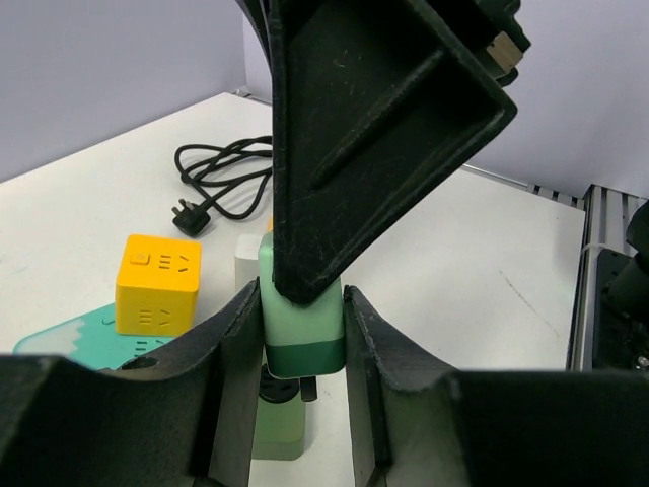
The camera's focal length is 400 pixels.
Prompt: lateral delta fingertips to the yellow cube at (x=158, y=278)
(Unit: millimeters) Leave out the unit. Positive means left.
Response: 120

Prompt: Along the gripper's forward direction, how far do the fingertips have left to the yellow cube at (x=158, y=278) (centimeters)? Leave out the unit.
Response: 8.9

